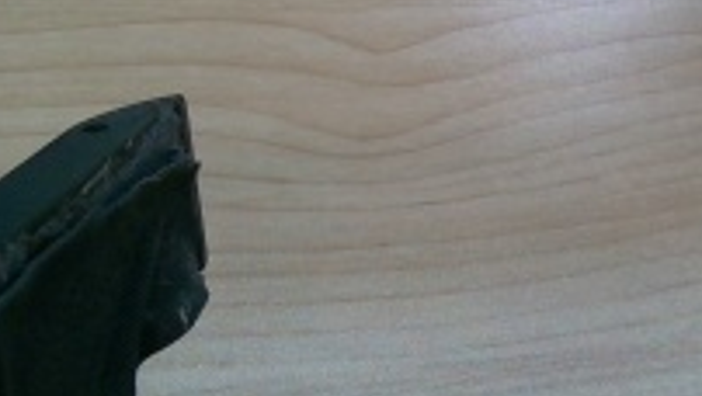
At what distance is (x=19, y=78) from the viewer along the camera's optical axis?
16.5 cm

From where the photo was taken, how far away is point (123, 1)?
17.9 cm

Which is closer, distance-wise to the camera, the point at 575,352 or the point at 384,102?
the point at 575,352

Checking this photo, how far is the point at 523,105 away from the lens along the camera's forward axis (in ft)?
0.505

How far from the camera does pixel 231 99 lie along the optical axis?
15.9cm

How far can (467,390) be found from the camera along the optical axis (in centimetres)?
12.0

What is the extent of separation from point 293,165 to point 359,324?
0.036 meters

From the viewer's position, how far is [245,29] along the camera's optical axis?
172 millimetres

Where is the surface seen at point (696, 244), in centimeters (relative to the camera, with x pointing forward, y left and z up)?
(13.2, -6.3, -0.9)

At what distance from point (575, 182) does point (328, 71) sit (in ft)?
0.189

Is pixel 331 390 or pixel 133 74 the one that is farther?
pixel 133 74

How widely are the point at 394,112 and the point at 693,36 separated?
7.4 centimetres

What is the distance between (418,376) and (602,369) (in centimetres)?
3.0

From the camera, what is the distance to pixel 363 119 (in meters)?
0.154

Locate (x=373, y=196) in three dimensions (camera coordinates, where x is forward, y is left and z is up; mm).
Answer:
(143, -5, 0)

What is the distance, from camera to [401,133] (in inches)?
5.96

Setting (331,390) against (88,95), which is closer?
(331,390)

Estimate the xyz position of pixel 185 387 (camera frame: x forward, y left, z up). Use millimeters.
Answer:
(124, 24, -28)

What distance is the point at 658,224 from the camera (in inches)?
5.31

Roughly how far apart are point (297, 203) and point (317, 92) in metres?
0.028
